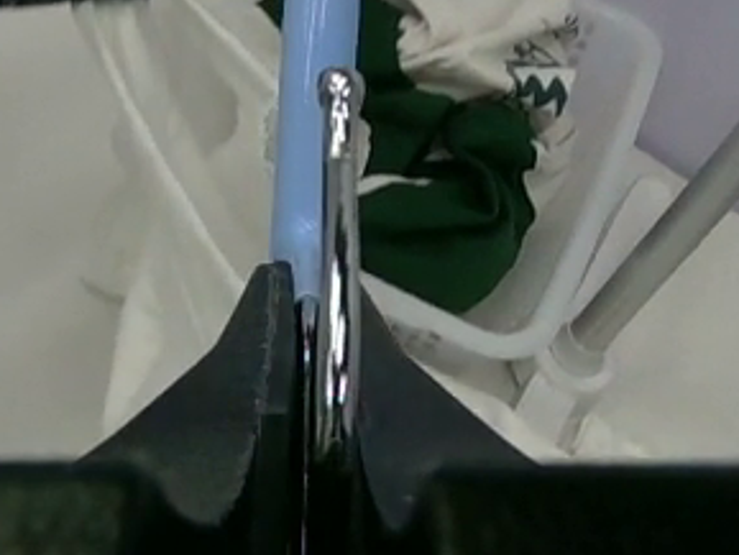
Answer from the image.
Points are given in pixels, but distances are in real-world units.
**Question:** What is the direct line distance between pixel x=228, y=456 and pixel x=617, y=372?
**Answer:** 23.3in

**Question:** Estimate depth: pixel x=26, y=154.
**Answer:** 25.3in

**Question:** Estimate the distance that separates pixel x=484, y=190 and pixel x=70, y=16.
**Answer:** 14.3in

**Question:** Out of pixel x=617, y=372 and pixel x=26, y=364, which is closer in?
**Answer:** Pixel x=26, y=364

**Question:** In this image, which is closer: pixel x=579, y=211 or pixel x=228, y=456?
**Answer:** Pixel x=228, y=456

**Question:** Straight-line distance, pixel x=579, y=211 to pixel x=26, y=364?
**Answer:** 12.8in

